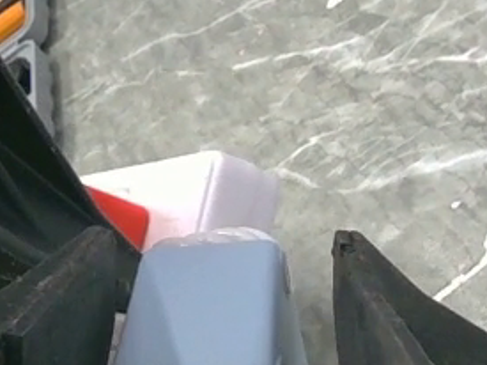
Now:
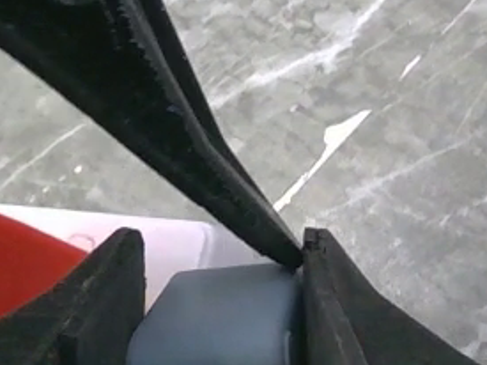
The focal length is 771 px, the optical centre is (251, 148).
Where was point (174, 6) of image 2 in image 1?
[345, 74]
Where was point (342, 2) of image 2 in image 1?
out of view
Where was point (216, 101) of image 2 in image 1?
[376, 182]
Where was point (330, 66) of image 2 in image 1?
out of view
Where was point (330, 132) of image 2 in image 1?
out of view
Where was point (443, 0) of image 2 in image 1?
out of view
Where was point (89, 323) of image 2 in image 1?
on the gripper
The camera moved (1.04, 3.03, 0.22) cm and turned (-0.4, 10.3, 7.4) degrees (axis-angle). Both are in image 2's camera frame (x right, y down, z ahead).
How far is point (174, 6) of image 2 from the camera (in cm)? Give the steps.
Same point in image 1: (345, 74)
Lens distortion: small
With the camera's turn undone = (345, 74) rotated by (0.4, -10.3, -7.4) degrees = (196, 66)
Disparity in y = 66 - 6 = 60 px
Pixels from centre = 66 - 148 = -82 px
Depth = (focal length × move down - pixels from centre × move ahead) / disparity = (771 × 3.03 - (-82) × 0.22) / 60 = (2336.13 - (-18.04)) / 60 = 2354.17 / 60 = 39.2 cm
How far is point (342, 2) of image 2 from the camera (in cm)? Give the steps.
Same point in image 1: out of view, so can't triangulate
Depth ≈ 33.3 cm
